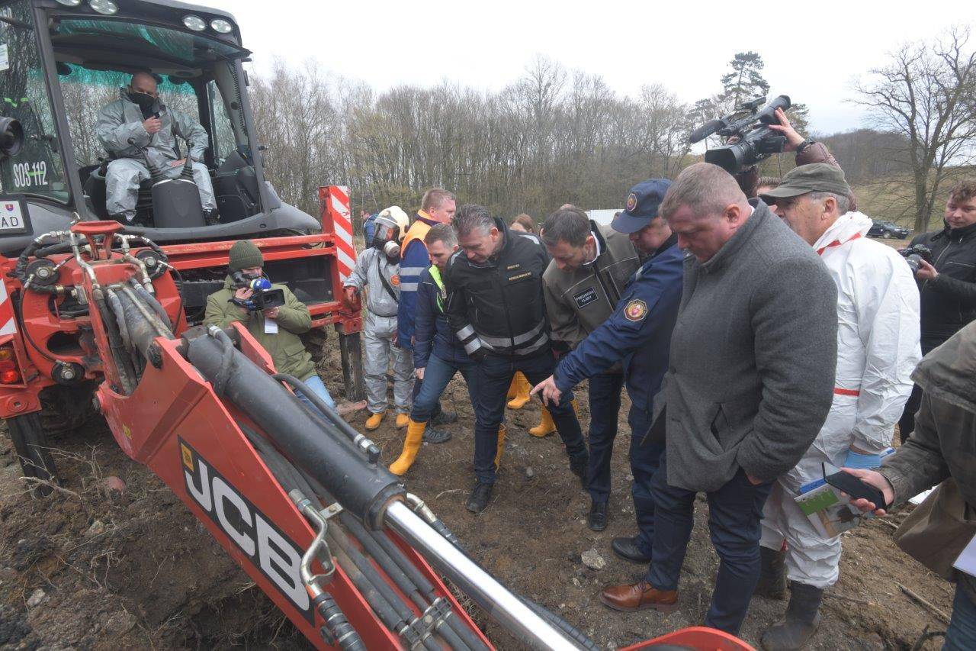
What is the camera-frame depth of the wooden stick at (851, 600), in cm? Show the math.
Edge pixels: (824, 594), (877, 603)
True span parallel to the image plane: about 27.2 cm
Apparent span = sqrt((877 - 824)^2 + (603 - 594)^2) = 54 px
Focal length: about 520 px
Distance from the camera = focal length * true span / apparent span = 520 * 27.2 / 54 = 261.9 cm
